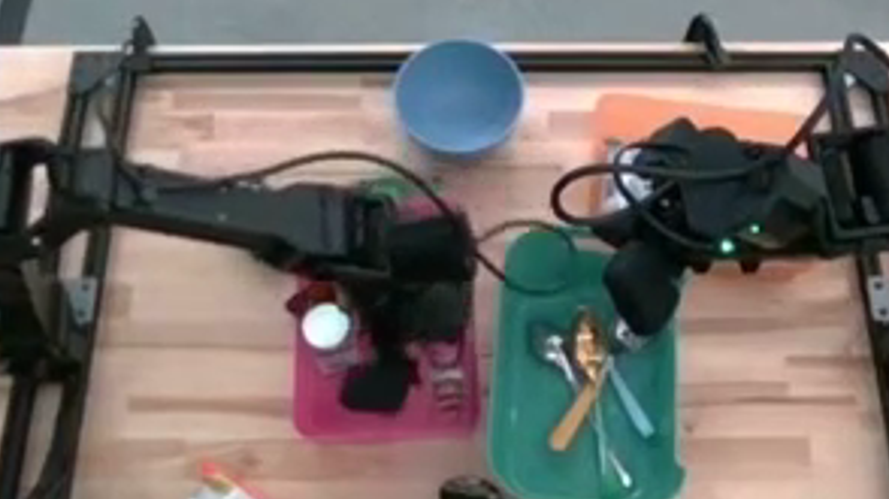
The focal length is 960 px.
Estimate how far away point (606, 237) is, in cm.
77.7
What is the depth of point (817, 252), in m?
0.642
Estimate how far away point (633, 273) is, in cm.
67.0
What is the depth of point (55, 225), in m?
0.683
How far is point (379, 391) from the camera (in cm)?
86.9
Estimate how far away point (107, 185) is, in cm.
68.4
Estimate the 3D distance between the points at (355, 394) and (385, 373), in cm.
3.3
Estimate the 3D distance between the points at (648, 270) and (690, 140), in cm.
10.0
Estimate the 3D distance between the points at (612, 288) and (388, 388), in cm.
27.7
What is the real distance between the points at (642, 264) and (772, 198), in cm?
12.2
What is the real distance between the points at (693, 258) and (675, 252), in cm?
1.5
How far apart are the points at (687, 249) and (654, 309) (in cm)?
5.9
